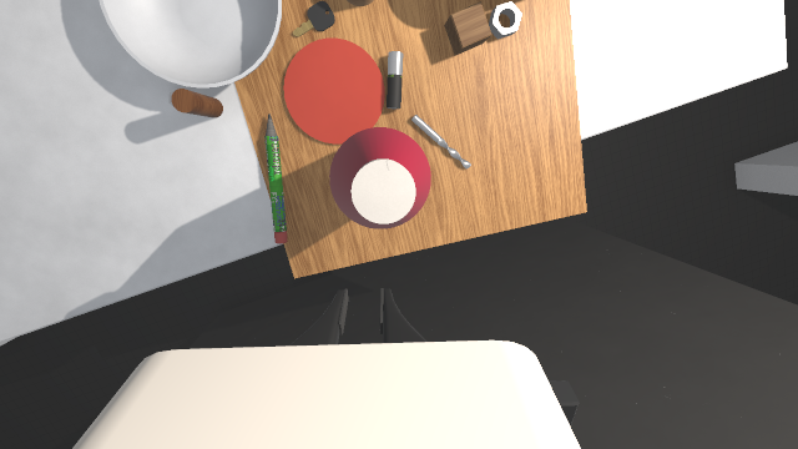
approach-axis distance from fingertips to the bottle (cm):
5.5
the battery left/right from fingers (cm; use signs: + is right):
1.5
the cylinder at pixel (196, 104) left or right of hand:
left
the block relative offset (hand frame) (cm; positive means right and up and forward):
(8.1, 9.2, 25.4)
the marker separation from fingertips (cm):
25.5
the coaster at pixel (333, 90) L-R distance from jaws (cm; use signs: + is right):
-4.4
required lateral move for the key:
left
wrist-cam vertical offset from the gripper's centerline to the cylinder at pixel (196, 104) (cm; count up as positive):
3.5
